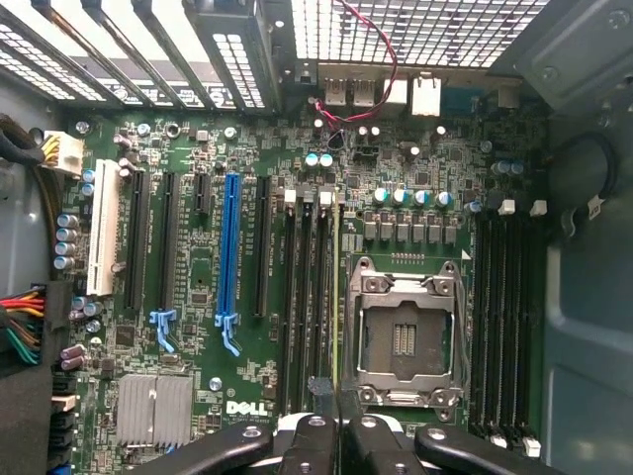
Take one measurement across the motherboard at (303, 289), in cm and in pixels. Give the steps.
Physical span ≈ 30.6 cm
Opposite edges: (75, 293), (538, 285)
Span in pixels = sqrt((538 - 75)^2 + (293 - 285)^2) = 463 px
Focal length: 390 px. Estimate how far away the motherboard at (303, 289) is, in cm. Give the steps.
Depth = focal length * physical span / span in pixels = 390 * 30.6 / 463 = 25.8 cm
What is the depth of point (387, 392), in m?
0.251
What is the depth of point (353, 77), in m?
0.242
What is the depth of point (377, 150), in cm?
25.4
